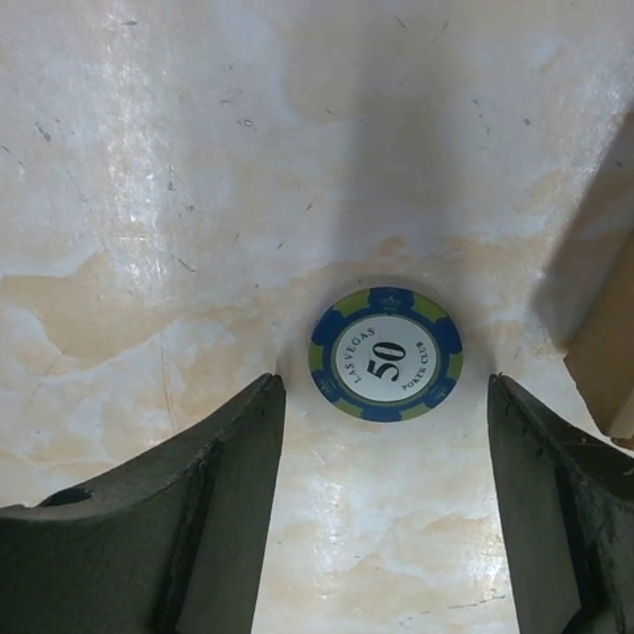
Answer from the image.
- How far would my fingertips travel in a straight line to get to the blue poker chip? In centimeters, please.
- 1.2 cm.
